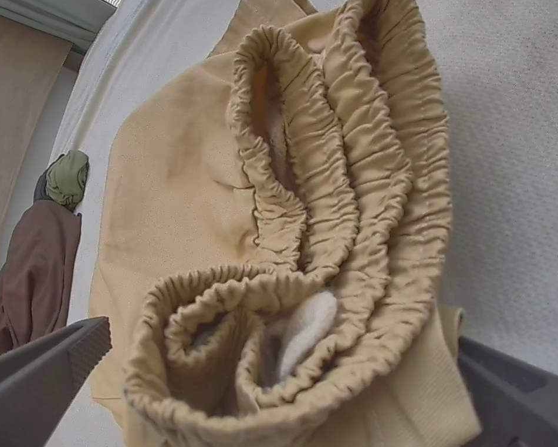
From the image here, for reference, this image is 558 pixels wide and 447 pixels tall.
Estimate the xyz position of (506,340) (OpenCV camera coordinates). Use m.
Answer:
(0.065, 0.035, 0.075)

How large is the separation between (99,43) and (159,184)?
3.661ft

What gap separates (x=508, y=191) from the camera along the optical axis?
81 millimetres

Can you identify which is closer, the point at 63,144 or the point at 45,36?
the point at 63,144

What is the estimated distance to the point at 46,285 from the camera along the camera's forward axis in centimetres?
37.0

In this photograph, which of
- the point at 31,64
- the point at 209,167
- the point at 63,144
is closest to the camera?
the point at 209,167

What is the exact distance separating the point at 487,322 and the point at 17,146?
4.038ft

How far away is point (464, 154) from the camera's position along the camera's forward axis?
0.092m

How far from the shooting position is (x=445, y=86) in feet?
0.318

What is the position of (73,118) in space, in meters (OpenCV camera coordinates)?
(-0.583, -0.280, 0.711)

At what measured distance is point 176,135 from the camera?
0.162 meters

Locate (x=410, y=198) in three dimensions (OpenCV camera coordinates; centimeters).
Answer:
(3.6, -0.6, 8.1)

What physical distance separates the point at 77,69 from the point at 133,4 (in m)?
0.663

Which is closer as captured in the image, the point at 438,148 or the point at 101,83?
the point at 438,148

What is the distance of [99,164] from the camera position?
392mm

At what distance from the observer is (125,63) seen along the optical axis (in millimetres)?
437

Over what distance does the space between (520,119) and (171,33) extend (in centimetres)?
37.8

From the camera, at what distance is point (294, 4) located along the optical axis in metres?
0.136

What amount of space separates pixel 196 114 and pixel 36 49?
54.38 inches

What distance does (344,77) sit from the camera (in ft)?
0.270

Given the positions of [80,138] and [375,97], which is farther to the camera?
[80,138]

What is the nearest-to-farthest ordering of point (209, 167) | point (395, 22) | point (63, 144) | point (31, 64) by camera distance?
point (395, 22), point (209, 167), point (63, 144), point (31, 64)
